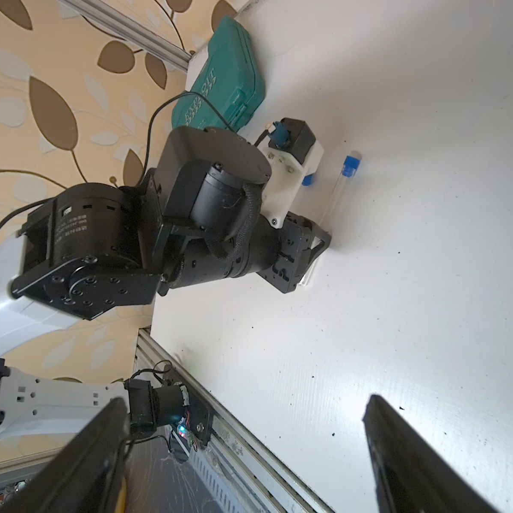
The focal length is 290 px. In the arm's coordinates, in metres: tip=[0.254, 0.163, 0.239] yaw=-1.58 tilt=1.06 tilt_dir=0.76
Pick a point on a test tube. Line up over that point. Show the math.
Test tube: pixel (354, 159)
Going straight down, the gripper lands at: (462, 359)
Error right in the image ~ -0.076 m
Error up in the image ~ 0.198 m
Image right, in the arm's axes = (cos(yaw), sin(yaw)) = (cos(-1.58), sin(-1.58)) = (-0.009, -1.000)
Image up, in the arm's axes = (-sin(yaw), cos(yaw)) = (1.000, -0.009)
Move = error right * image right + error up * image up = -0.076 * (-0.009, -1.000) + 0.198 * (1.000, -0.009) = (0.199, 0.074) m
New position = tip + move = (0.254, 0.163) + (0.199, 0.074) = (0.453, 0.237) m
Distance to move = sqrt(0.199**2 + 0.074**2) = 0.212 m
Lined up already (within 0.02 m)? 0.212 >= 0.02, so no
